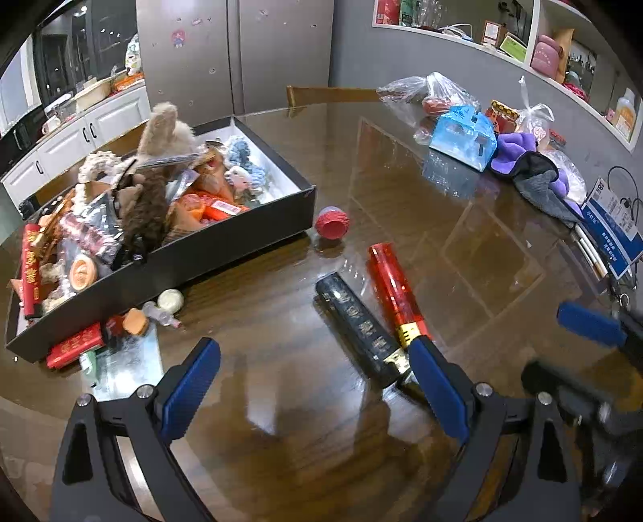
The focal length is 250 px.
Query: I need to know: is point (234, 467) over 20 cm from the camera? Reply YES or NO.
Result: NO.
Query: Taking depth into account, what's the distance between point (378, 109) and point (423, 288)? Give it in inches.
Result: 17.3 in.
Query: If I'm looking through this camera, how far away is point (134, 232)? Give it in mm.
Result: 115 mm.
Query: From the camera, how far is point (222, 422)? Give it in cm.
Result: 11.6 cm.
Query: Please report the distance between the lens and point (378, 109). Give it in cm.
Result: 43.2 cm.
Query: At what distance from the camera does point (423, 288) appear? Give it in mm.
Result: 177 mm.
